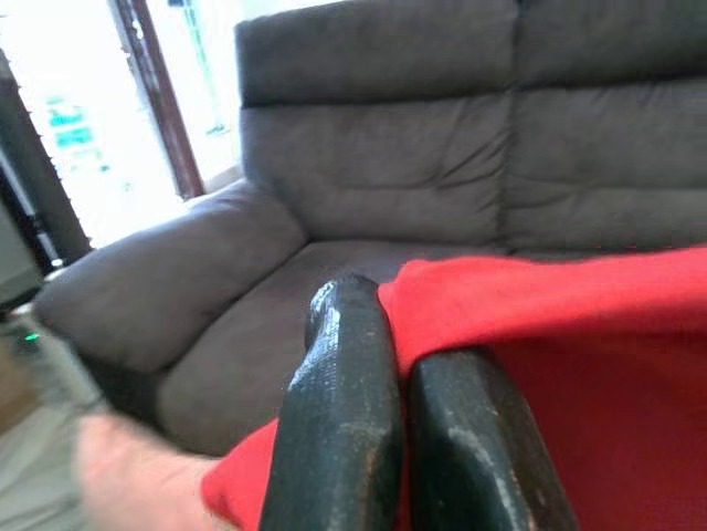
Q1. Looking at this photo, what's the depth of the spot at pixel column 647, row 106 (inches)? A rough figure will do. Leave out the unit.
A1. 31

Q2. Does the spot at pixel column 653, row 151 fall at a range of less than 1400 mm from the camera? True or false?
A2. true

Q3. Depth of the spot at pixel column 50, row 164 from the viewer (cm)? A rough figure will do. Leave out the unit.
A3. 119

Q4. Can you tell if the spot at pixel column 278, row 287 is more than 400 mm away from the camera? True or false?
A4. true

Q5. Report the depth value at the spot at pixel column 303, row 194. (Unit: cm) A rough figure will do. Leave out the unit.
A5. 97

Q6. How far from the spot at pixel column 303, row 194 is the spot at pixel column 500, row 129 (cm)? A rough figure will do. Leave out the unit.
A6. 42

